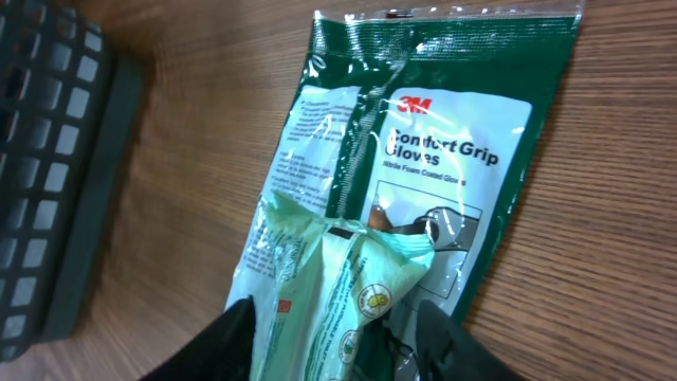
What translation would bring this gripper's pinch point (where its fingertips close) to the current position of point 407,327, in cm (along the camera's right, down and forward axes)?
(3.0, 2.2, 4.6)

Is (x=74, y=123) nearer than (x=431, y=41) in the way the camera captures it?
No

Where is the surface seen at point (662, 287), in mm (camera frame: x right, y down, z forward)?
(108, 32, 112)

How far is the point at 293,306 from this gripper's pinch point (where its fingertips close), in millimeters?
42

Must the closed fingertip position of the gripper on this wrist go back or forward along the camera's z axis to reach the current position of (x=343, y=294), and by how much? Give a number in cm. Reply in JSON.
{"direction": "forward", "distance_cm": 3.0}

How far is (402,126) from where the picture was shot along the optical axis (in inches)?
6.28

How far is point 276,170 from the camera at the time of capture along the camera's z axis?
0.206 m

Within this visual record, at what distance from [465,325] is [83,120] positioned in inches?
14.41

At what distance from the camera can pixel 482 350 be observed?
6.5cm

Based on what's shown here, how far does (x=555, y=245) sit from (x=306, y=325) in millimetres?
101

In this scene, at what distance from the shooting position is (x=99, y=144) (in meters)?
0.342

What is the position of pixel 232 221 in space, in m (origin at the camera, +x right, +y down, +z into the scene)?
(-0.072, 0.022, 0.241)

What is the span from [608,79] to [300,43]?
17.5 centimetres

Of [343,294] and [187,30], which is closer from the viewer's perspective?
[343,294]

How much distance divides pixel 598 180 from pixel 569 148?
16mm

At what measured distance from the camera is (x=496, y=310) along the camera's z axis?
13.8 cm

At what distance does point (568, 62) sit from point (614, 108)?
0.085 ft

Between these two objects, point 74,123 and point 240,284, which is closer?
point 240,284

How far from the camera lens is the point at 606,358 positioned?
11.7 cm

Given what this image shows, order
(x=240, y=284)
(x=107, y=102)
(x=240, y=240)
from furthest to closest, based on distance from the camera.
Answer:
(x=107, y=102) > (x=240, y=240) > (x=240, y=284)

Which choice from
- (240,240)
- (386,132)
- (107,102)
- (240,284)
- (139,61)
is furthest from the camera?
(139,61)

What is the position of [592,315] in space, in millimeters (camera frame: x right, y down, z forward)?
(92, 45, 121)

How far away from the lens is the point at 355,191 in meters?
0.170

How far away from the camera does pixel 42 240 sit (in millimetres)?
315

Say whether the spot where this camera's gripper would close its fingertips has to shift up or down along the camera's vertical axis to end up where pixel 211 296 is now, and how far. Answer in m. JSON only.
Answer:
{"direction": "down", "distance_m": 0.040}

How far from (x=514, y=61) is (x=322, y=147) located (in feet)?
0.324

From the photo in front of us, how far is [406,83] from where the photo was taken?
0.166 metres
